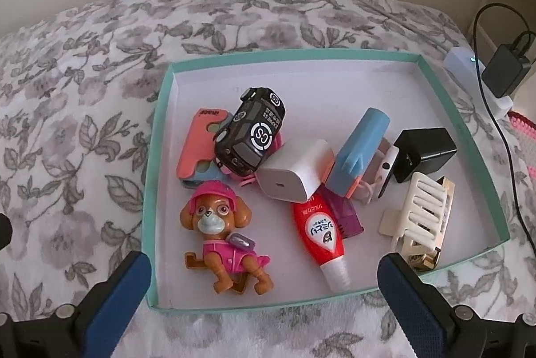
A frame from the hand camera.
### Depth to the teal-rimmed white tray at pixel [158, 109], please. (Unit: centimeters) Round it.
23 cm

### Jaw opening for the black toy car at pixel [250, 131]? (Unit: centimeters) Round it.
3 cm

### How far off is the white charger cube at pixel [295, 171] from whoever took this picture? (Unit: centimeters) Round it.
17 cm

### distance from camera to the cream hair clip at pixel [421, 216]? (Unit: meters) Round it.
0.15 m

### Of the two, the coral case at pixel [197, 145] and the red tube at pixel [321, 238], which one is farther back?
the coral case

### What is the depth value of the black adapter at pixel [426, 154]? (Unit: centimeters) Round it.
18 cm

